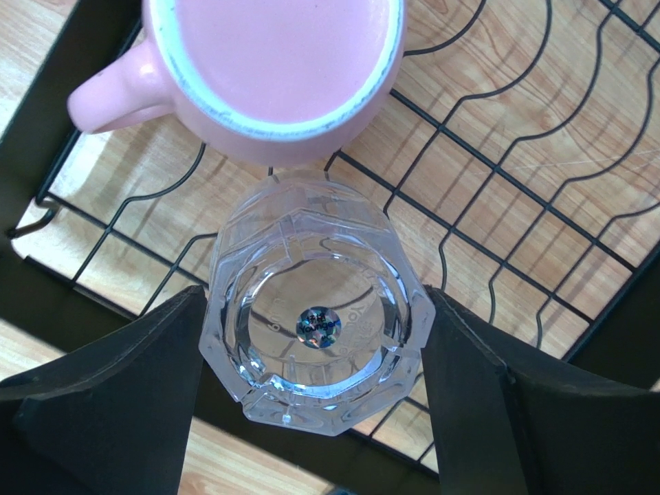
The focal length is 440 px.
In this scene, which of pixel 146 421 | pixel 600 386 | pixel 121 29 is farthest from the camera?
pixel 121 29

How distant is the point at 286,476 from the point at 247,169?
0.633ft

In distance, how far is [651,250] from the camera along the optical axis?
0.247 m

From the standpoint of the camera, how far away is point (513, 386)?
0.075 meters

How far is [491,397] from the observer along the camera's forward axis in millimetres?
84

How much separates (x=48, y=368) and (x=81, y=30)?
4.81 inches

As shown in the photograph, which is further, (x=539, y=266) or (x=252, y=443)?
(x=539, y=266)

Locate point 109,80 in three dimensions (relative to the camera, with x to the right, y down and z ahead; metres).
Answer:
(-0.060, -0.045, 0.116)

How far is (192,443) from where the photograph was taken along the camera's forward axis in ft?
0.868

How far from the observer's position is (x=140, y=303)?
0.237 meters

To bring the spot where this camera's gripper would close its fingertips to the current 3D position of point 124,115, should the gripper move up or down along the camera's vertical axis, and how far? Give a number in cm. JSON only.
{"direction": "up", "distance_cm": 5.5}

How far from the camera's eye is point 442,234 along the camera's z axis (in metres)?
0.253

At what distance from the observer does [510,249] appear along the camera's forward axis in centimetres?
26.1

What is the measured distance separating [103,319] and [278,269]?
120mm

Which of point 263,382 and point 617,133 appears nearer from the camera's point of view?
point 263,382

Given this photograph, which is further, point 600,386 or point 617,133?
point 617,133

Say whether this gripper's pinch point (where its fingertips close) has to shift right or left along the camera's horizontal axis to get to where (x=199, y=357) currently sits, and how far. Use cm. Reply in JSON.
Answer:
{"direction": "left", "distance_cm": 3.4}

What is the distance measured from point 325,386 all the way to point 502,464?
0.062 m

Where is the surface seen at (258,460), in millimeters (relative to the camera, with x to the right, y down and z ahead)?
(-44, 132, 273)

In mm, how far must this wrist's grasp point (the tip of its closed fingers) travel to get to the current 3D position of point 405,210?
114

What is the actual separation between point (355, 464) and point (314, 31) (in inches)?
8.16

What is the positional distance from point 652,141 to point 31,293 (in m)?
0.329

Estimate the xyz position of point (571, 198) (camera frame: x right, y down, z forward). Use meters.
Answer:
(0.138, -0.028, 0.259)

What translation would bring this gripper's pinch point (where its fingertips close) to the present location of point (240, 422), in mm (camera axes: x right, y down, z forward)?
(-33, 62, 49)

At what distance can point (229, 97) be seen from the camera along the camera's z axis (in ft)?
0.336

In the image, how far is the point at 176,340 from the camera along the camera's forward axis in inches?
4.52

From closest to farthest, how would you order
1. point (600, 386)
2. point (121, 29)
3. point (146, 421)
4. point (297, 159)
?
1. point (600, 386)
2. point (146, 421)
3. point (297, 159)
4. point (121, 29)
